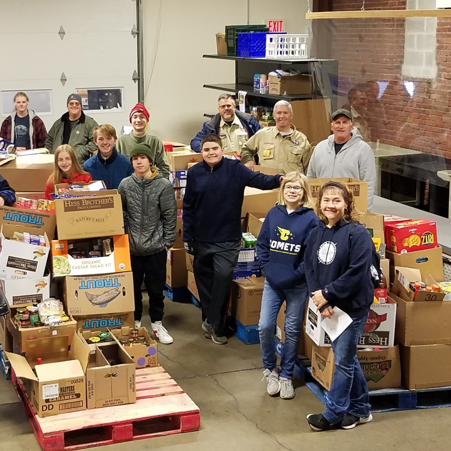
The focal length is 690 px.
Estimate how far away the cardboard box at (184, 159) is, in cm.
656.2
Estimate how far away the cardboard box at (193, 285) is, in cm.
600.4
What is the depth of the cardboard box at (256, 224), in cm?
566.4
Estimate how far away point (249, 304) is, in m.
5.266
